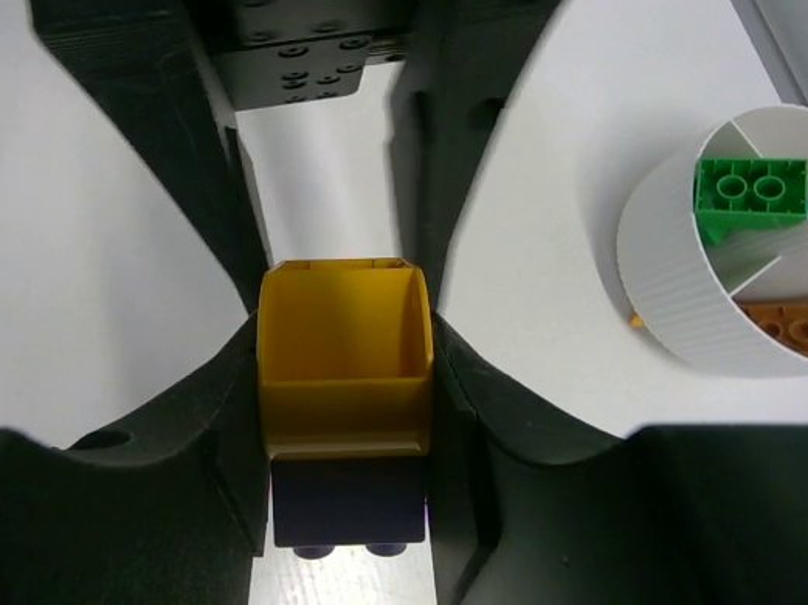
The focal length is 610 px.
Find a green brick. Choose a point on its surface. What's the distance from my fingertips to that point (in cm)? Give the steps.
Where the fingertips would meet: pixel (347, 332), depth ≈ 14.9 cm
Green brick: pixel (759, 193), depth ≈ 30.3 cm
Ahead = object depth − fingertip depth = 30.3 − 14.9 = 15.4 cm
Right of the fingertips ≈ 20.5 cm
Down from the fingertips ≈ -4.5 cm
Total distance = √(ahead² + right² + down²) = √(15.4² + 20.5² + (-4.5)²) = 26.0 cm
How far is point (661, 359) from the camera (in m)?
0.384
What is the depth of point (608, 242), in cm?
40.3
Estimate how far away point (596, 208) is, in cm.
41.0
